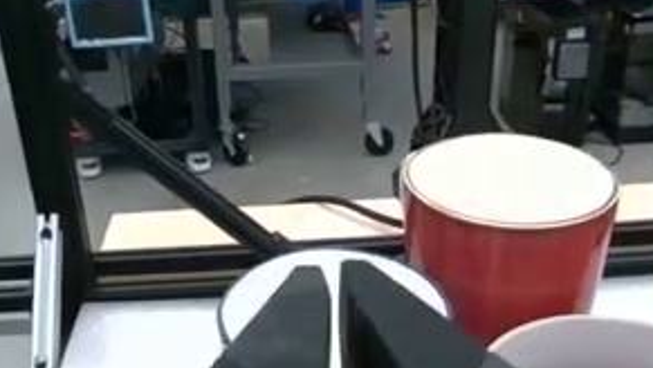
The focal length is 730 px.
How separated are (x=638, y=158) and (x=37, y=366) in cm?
261.1

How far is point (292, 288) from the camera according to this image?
0.095 meters

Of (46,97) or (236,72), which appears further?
(236,72)

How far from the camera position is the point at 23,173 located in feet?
8.820

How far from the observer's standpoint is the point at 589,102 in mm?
2856

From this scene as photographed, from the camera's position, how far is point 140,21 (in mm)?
2406

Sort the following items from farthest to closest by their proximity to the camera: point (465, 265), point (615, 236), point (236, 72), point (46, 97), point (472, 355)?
1. point (236, 72)
2. point (615, 236)
3. point (46, 97)
4. point (465, 265)
5. point (472, 355)

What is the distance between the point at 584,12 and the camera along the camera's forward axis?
8.926ft

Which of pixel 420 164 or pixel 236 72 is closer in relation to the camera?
pixel 420 164

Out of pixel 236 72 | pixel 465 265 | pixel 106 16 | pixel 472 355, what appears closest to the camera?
pixel 472 355

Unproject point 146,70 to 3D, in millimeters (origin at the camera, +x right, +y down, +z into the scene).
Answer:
(-698, -439, 2758)

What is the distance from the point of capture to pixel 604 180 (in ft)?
1.068

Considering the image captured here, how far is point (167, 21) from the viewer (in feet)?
9.082

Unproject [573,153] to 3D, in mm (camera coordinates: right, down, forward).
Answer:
(113, -14, 350)

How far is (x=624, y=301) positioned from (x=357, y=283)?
0.634 meters

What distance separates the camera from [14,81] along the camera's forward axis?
0.569 metres

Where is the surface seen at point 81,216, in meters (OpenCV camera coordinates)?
(-0.226, 0.030, 0.652)

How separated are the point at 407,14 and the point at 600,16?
1.678 metres

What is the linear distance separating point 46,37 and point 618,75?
8.507 ft

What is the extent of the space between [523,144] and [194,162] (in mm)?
2480

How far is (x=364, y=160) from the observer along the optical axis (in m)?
2.751

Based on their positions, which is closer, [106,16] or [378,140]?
[106,16]

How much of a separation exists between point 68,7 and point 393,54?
1794mm
